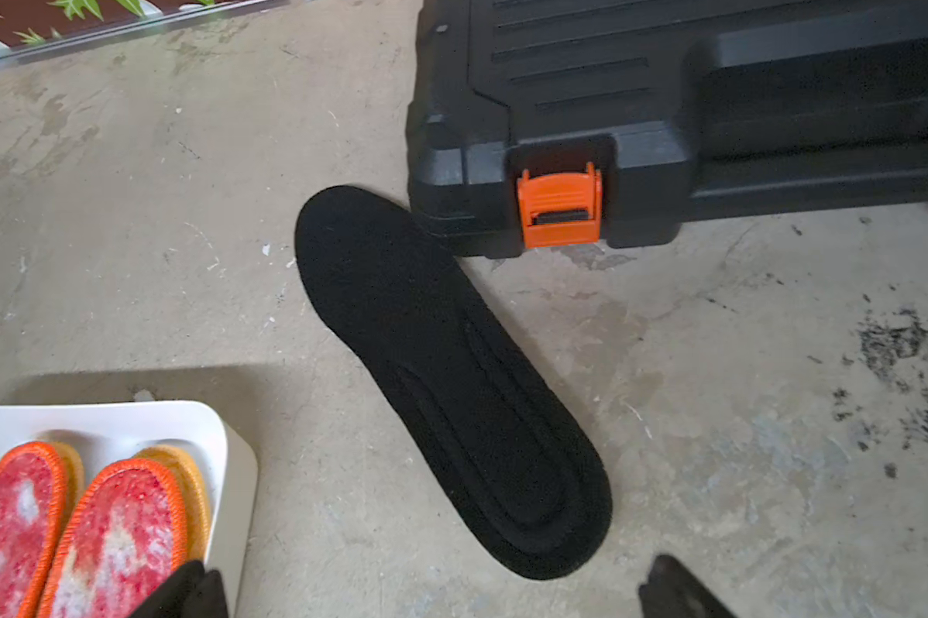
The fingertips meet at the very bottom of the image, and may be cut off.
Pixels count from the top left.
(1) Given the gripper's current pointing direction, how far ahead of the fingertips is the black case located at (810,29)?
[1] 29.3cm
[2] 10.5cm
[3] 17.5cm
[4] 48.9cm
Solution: 3
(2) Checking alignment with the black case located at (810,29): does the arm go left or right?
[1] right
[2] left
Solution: 1
